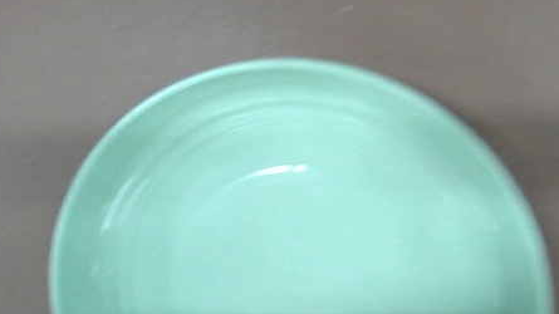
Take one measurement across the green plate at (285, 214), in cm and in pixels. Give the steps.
True size ≈ 19.2 cm
Edges: (52, 253), (545, 255)
Size in the image = √((545 - 52)² + (255 - 253)²) = 493 px
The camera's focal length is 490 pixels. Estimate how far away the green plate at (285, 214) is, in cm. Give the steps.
Distance from the camera = focal length × true size / size in the image = 490 × 19.2 / 493 = 19.1 cm
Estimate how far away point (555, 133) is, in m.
0.192
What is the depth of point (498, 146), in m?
0.196
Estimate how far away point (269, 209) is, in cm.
20.6
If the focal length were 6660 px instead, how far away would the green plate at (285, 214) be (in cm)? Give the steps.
Distance from the camera = focal length × true size / size in the image = 6660 × 19.2 / 493 = 259.4 cm
